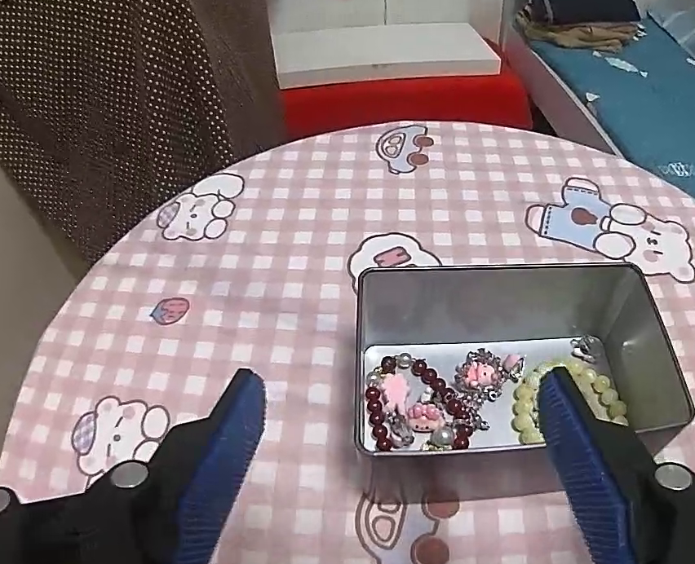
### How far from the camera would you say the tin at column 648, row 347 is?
0.215 meters.

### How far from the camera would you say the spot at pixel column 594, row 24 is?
1.156 meters.

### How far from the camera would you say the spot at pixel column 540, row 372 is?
0.263 meters.

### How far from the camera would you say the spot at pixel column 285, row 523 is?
0.226 meters.

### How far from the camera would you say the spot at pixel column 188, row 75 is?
0.717 meters.

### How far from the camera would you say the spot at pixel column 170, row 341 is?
0.303 meters.

